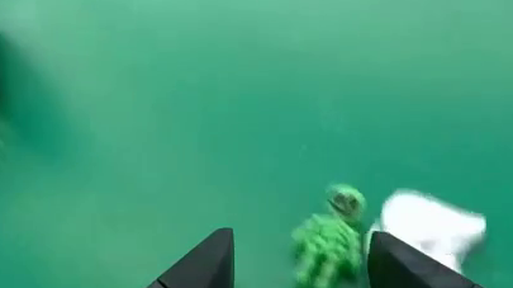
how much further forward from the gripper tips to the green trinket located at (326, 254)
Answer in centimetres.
approximately 1.7 cm
